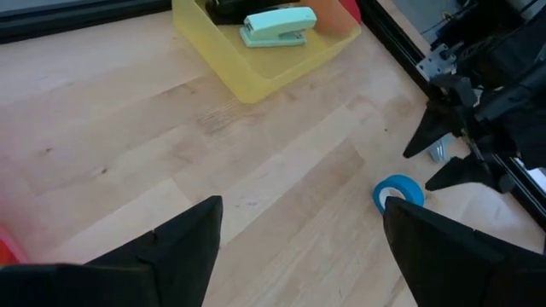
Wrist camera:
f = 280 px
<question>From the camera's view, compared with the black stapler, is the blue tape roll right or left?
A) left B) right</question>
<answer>B)</answer>
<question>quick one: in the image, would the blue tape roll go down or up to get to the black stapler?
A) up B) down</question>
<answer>A)</answer>
